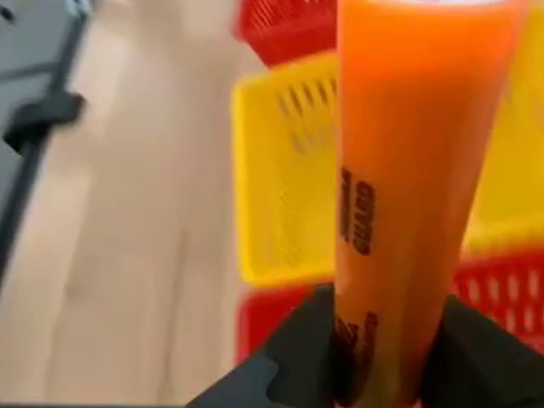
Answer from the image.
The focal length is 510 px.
Input: What distance is the spot at pixel (64,49) from the camera at?
A. 23.9 cm
B. 42.7 cm
Output: B.
Input: Figure out whether the orange marker at (416,165) or the spot at pixel (214,52) is nearer the camera.
A. the orange marker at (416,165)
B. the spot at pixel (214,52)
Output: A.
Input: For this image, determine the depth of the spot at pixel (312,165).
A. 27.6 cm
B. 12.8 cm
Output: A.
